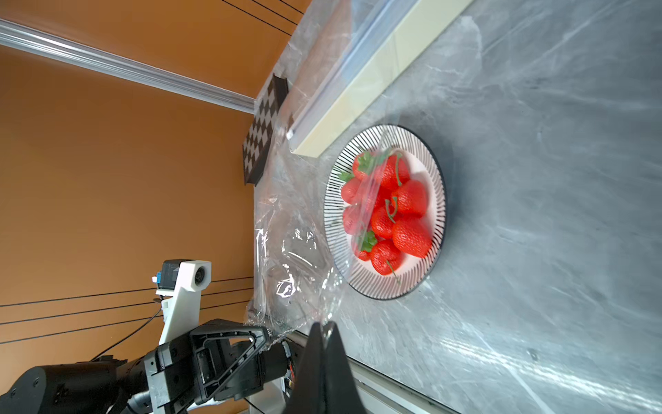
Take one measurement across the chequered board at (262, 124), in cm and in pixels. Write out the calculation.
Physical size: about 33.2 cm
Edges: (245, 183), (277, 77)
Apparent size = sqrt((277 - 245)^2 + (183 - 77)^2) = 111 px
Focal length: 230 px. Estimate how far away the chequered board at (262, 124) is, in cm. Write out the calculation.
Distance from the camera = focal length * physical size / apparent size = 230 * 33.2 / 111 = 68.8 cm
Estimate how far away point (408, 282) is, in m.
0.26
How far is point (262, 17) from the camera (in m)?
0.62
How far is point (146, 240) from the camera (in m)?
0.68
